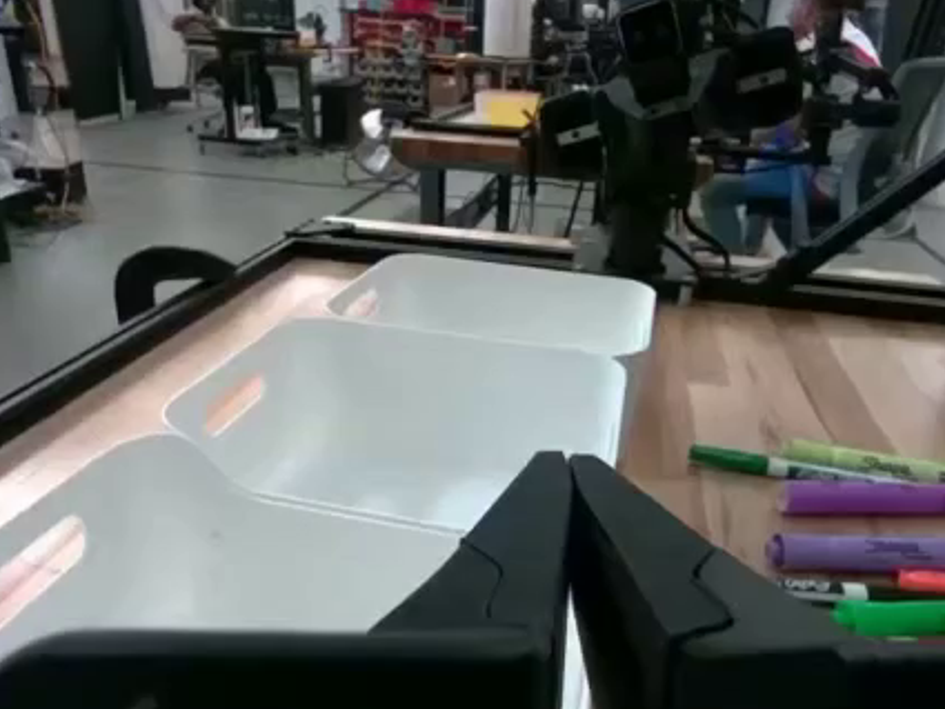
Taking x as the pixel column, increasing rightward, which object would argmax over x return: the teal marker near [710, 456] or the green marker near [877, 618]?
The green marker
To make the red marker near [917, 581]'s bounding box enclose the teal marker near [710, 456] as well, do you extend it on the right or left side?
Left
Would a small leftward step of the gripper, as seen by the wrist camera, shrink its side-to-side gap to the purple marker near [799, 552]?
No
